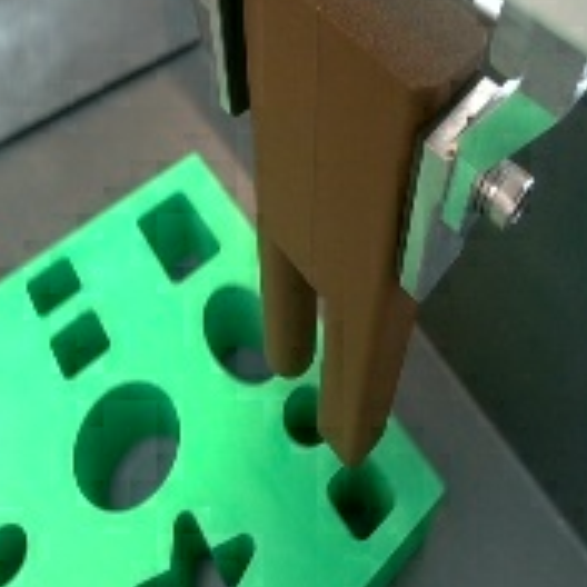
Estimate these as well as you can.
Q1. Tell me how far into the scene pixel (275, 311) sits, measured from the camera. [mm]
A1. about 211 mm

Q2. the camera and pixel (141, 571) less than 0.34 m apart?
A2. yes

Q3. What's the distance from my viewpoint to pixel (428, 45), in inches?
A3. about 4 in

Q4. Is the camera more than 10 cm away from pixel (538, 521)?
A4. yes

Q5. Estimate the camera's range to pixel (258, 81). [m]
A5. about 0.14 m

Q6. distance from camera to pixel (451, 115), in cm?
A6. about 11 cm

